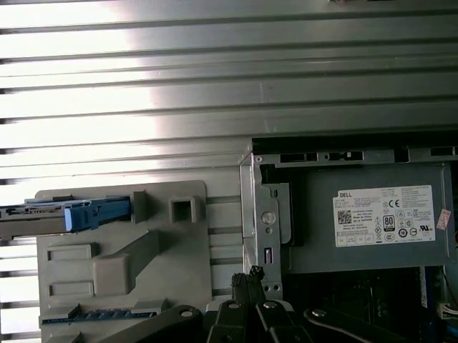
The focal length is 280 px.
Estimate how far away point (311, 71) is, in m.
0.372
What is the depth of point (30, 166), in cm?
36.5
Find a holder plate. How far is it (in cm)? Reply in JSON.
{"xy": [186, 286], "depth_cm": 35.6}
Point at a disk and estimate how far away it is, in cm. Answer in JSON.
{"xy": [71, 216], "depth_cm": 20.2}
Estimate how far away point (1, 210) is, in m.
0.211
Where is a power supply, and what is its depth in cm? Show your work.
Pixel: (358, 222)
Edge pixels: (293, 221), (440, 213)
Size in the image = √((440 - 293)² + (221 - 213)²) = 147 px
Real size ≈ 11.4 cm
Distance from the camera = focal length × real size / size in the image = 280 × 11.4 / 147 = 21.7 cm
